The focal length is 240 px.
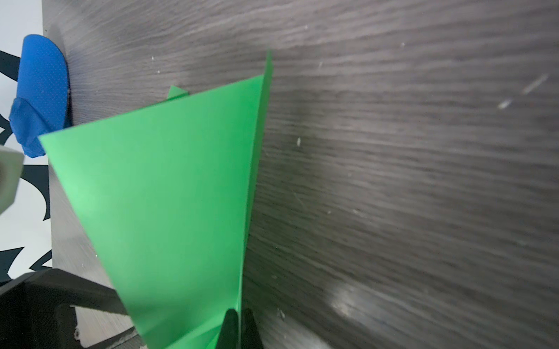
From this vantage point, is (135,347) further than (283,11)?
Yes

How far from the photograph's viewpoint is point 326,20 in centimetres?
9.0

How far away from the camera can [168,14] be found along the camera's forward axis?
0.144 m

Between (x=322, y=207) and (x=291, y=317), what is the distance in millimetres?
48

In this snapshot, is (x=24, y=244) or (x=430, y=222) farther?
(x=24, y=244)

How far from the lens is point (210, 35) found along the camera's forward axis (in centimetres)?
12.3

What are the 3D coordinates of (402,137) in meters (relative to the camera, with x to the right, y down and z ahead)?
(0.036, -0.010, 0.078)

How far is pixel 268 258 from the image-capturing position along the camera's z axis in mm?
107

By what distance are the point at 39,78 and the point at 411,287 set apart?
42.8cm

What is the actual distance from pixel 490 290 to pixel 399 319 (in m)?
0.025

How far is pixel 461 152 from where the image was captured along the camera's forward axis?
71 millimetres

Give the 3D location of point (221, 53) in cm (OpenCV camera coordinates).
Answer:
(-3.0, -5.7, 11.9)

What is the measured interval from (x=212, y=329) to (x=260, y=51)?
123mm

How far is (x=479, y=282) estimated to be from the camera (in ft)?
0.229

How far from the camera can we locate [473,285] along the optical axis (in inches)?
2.77

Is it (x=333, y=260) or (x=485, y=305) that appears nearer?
(x=485, y=305)

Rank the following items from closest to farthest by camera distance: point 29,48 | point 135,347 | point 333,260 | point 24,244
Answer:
point 333,260 → point 135,347 → point 29,48 → point 24,244

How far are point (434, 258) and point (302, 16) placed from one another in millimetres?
89

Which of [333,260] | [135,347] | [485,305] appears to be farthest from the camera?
[135,347]

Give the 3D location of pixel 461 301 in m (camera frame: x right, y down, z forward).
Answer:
(0.049, 0.033, 0.072)

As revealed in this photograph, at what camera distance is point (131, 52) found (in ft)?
0.570

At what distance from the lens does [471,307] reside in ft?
0.232

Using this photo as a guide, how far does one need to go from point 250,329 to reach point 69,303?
11.9cm
